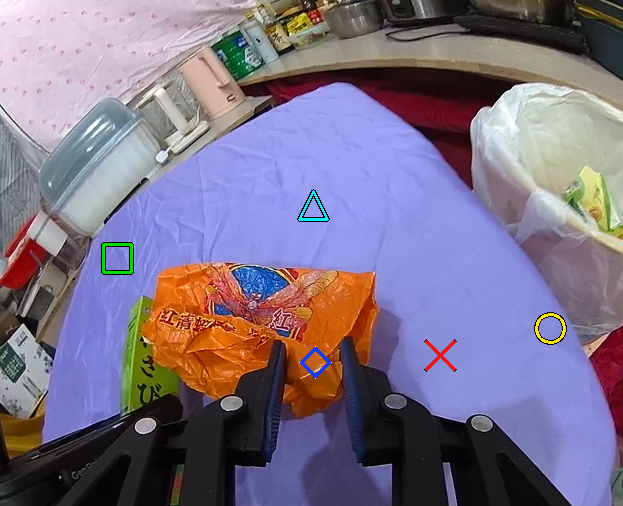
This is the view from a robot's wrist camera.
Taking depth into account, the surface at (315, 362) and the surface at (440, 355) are eight centimetres apart.
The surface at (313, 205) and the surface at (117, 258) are thirty-seven centimetres apart.
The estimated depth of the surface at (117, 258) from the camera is forty-one centimetres.
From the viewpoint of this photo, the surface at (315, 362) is eleven centimetres away.
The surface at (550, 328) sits twelve centimetres from the camera.
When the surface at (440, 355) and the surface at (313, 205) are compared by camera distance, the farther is the surface at (313, 205).
